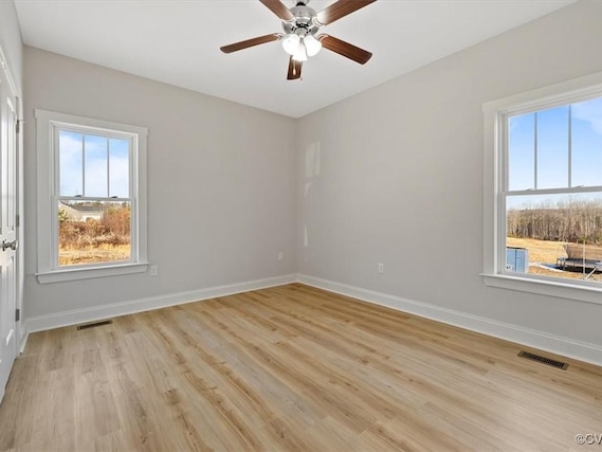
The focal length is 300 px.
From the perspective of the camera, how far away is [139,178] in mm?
3634

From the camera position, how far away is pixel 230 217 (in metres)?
4.41

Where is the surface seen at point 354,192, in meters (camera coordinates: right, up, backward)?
(0.75, 0.47, -4.22)

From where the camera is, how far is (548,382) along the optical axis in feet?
6.83

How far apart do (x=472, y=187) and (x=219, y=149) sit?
3192mm

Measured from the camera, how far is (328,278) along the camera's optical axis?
4.63 meters

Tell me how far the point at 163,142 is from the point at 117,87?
0.73m

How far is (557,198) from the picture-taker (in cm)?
261

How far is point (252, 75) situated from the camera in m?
3.62

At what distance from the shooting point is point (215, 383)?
208 centimetres

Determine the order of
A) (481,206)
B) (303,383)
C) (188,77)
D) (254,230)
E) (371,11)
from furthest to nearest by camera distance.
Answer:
(254,230), (188,77), (481,206), (371,11), (303,383)

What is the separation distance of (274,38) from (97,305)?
3.26 m

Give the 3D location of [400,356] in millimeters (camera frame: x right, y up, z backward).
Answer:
(810, -1061, -2474)

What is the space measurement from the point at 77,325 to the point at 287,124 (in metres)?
3.92

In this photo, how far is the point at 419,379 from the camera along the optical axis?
2.12 meters

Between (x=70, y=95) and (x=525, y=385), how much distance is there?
477 cm

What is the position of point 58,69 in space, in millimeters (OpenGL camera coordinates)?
(-2487, 1607, -3137)

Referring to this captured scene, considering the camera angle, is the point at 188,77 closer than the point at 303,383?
No

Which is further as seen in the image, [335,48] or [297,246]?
[297,246]

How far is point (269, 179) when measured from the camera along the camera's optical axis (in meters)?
4.84

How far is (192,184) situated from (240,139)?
1.03 m

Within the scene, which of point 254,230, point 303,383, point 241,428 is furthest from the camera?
point 254,230

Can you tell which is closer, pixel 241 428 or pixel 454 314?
pixel 241 428
